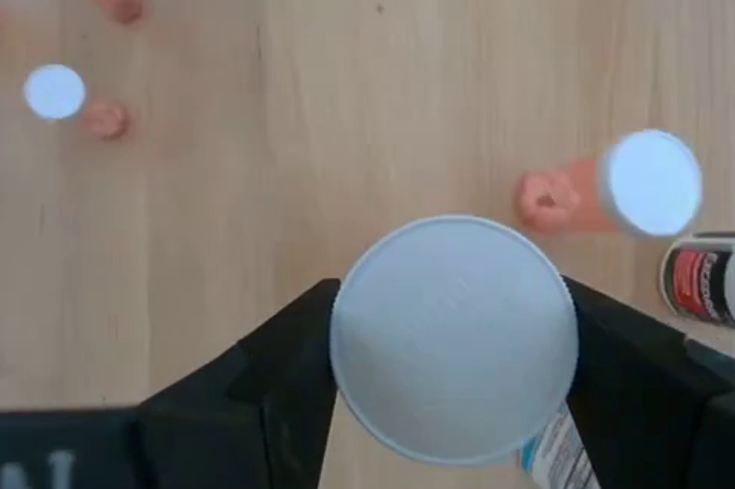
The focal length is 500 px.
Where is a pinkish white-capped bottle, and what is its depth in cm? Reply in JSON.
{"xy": [628, 190], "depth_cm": 11.9}
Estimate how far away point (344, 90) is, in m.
0.164
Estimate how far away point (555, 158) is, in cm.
17.4
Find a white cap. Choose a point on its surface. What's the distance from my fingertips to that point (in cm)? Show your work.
Where the fingertips would meet: at (445, 308), depth ≈ 10.9 cm
White cap: at (370, 393), depth ≈ 8.0 cm
Ahead = object depth − fingertip depth = 8.0 − 10.9 = -2.9 cm
Right of the fingertips ≈ -1.5 cm
Down from the fingertips ≈ 0.9 cm
Straight-line distance = √(ahead² + right² + down²) = √((-2.9)² + (-1.5)² + 0.9²) = 3.4 cm
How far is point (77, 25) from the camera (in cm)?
29.0
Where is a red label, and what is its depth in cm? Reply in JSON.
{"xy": [699, 281], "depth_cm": 17.0}
